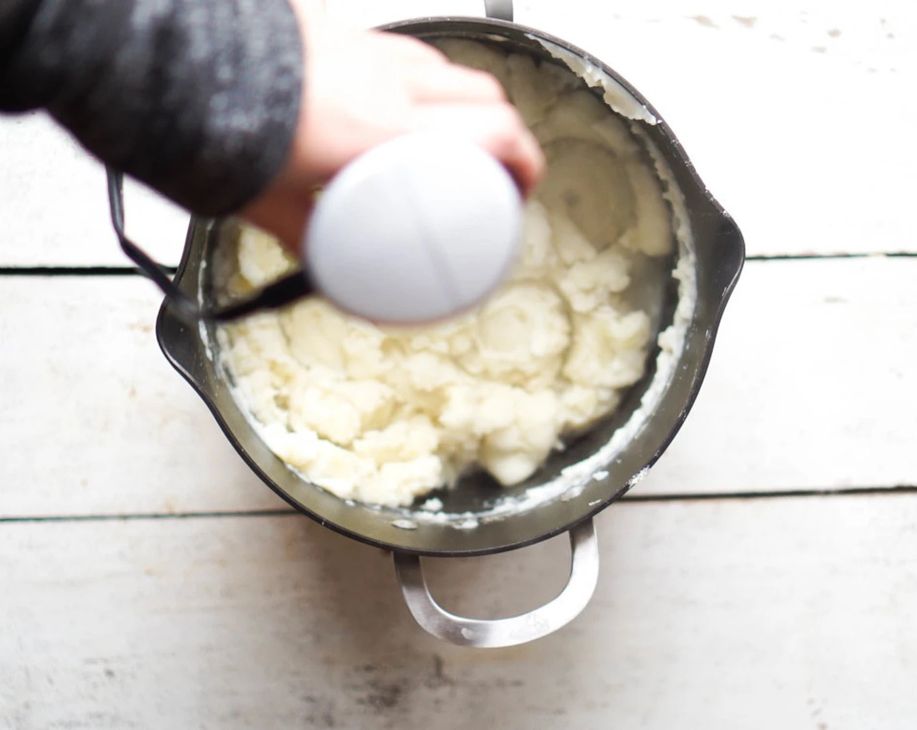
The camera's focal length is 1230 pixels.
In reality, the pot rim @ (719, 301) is 23 cm wide.
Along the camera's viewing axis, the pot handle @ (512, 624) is 53 cm out.
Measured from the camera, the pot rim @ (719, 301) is 50 cm away.
